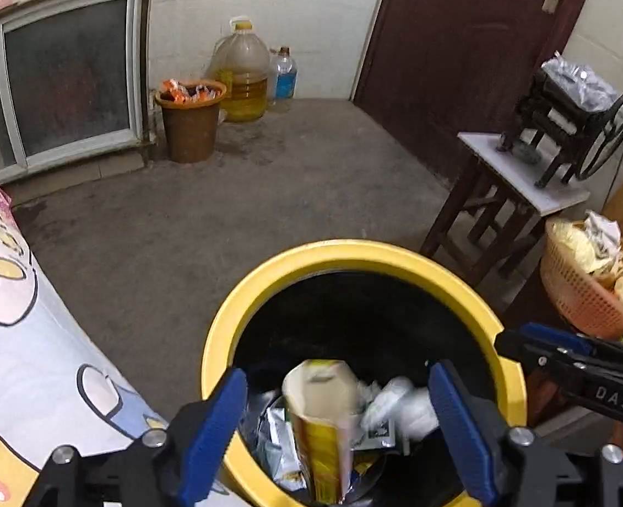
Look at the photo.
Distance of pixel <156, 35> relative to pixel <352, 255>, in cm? About 155.3 cm.
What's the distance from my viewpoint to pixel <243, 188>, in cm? About 116.0 cm.
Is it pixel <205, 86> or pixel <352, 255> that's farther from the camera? Pixel <205, 86>.
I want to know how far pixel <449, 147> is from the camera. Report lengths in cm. About 136.3 cm.
